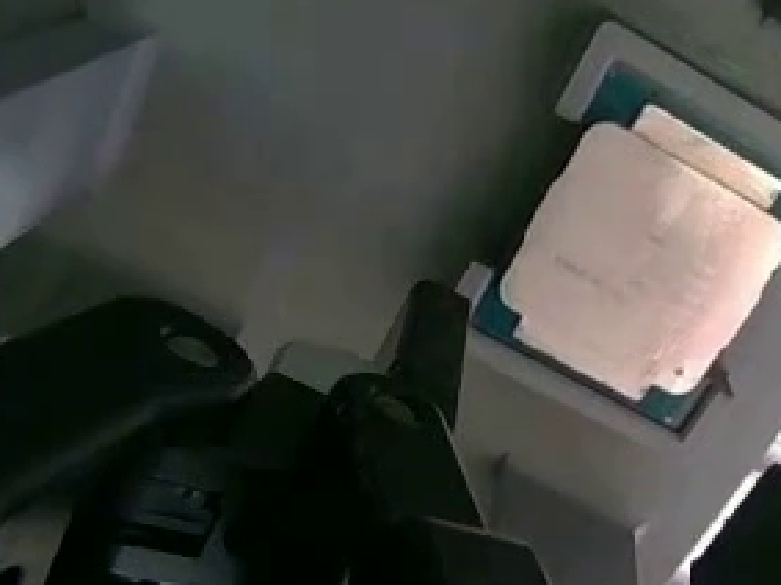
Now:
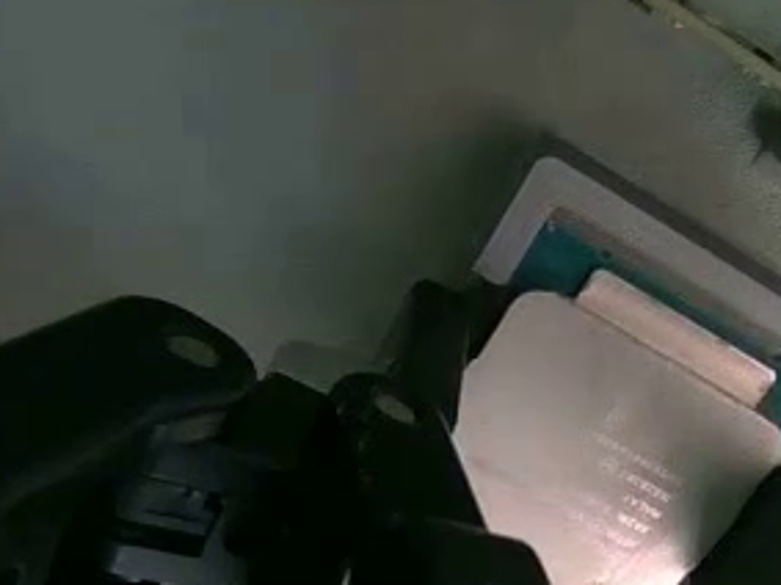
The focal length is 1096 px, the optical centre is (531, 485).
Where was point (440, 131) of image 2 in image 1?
[525, 12]
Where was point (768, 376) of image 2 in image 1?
[777, 186]
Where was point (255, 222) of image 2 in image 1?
[386, 89]
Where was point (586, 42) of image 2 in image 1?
out of view
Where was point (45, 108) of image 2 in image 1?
[232, 7]
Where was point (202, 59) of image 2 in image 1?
out of view
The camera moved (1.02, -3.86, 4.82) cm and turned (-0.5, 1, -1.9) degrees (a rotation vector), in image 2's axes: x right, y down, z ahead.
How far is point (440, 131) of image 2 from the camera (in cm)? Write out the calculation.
Same point in image 1: (525, 12)
Lens distortion: small
Corrected for the turn = (525, 12) rotated by (0.5, -1, 1.9) degrees = (522, 0)
Shift in y = 0 - 131 = -131 px
Pixels from centre = 0 - 485 = -485 px
Depth = (focal length * move down - pixels from centre * move ahead) / shift = (1096 * (-3.86) - (-485) * 4.82) / (-131) = (-4230.56 - (-2337.7)) / (-131) = -1892.86 / (-131) = 14.4 cm
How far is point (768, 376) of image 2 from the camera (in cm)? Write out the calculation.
Same point in image 1: (777, 186)
Lens distortion: small
Corrected for the turn = (777, 186) rotated by (0.5, -1, 1.9) degrees = (767, 185)
Shift in y = 185 - 376 = -191 px
Pixels from centre = 185 - 485 = -300 px
Depth = (focal length * move down - pixels from centre * move ahead) / shift = (1096 * (-3.86) - (-300) * 4.82) / (-191) = (-4230.56 - (-1446)) / (-191) = -2784.56 / (-191) = 14.6 cm
